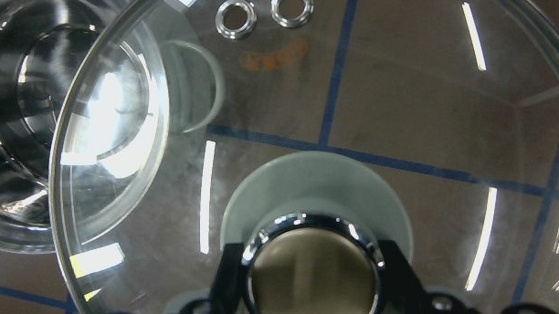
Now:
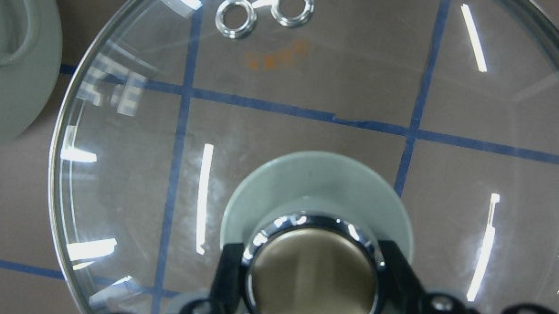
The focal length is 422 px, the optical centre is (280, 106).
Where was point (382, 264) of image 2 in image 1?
on the gripper
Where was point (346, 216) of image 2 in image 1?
moved
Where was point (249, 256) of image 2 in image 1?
moved
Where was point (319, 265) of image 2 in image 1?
moved
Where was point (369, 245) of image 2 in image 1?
moved
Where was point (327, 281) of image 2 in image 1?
moved
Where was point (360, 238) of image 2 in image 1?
moved
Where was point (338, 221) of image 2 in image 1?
moved
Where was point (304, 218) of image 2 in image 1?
moved
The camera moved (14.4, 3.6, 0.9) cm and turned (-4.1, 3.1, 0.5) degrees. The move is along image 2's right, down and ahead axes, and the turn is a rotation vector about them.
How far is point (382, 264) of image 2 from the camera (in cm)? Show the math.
In image 1: it moves with the camera, so can't triangulate
Depth ≈ 13.9 cm
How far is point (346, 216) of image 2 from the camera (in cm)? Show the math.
In image 1: it moved, so can't triangulate
Depth ≈ 13.6 cm
